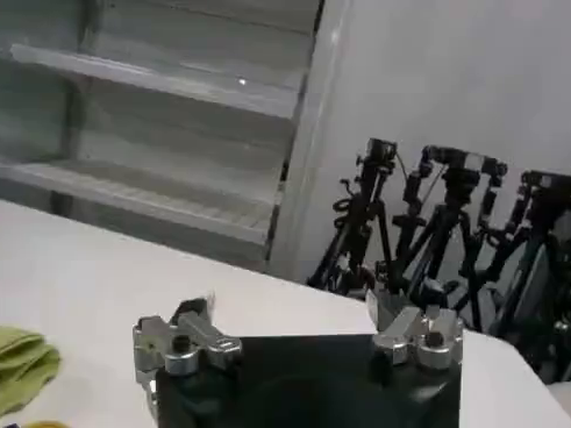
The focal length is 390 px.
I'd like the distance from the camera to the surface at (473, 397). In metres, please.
0.439 m
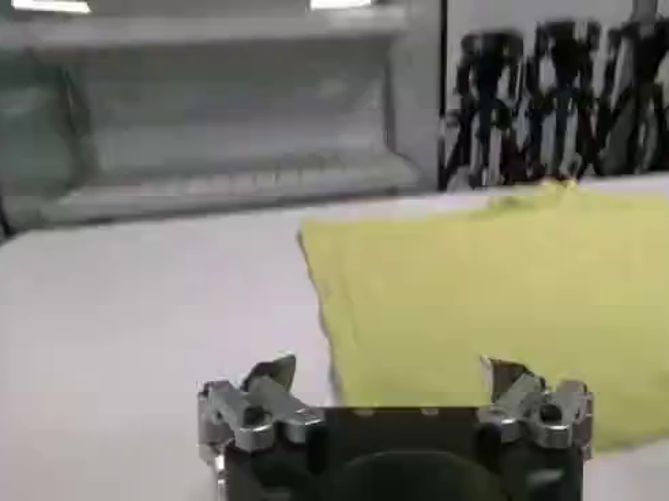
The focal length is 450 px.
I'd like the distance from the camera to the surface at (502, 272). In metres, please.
0.443 m
